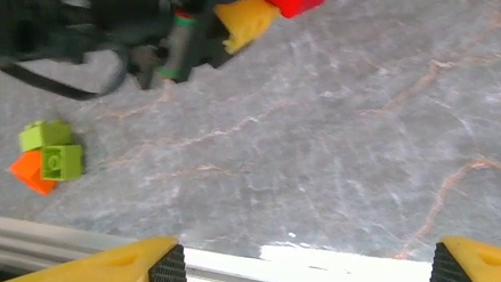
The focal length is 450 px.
dist the green lego @ 62,161 to the orange lego @ 25,167? Roughly is fine.
Answer:
2 inches
How far is the orange lego @ 25,167 from me, looking through this camera? Roughly is fine.
Answer:
17 inches
How far is the green lego @ 62,161 from where the picture was taken? Roughly is fine.
Answer:
16 inches
